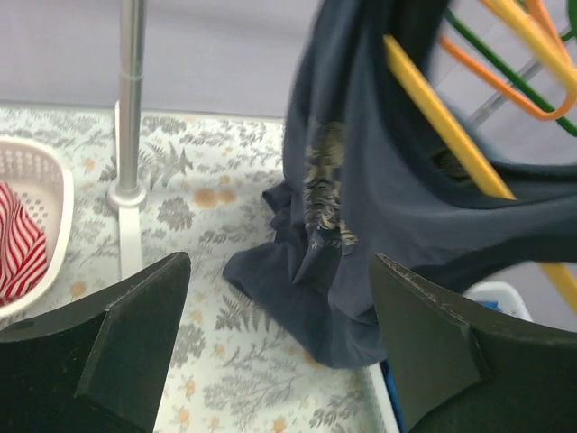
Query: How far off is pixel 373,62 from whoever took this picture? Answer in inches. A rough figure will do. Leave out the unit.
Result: 10
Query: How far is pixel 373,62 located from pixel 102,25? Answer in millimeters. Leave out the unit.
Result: 471
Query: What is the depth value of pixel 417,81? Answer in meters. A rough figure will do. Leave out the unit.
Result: 0.23
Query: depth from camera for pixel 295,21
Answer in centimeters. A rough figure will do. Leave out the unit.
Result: 60
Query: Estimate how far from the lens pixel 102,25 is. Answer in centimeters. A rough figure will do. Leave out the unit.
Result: 52
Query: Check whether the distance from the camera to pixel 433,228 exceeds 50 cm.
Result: No.
